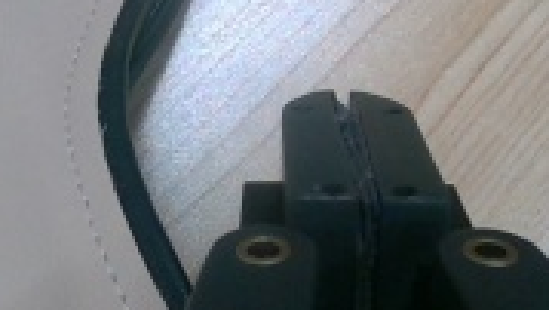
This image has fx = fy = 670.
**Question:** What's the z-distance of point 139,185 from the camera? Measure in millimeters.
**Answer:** ~119 mm

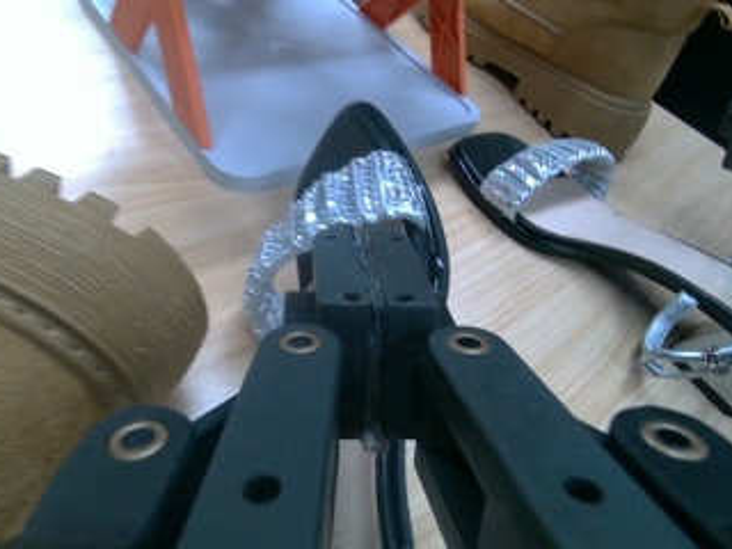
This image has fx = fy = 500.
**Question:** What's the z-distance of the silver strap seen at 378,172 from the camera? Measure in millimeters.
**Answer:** ~180 mm

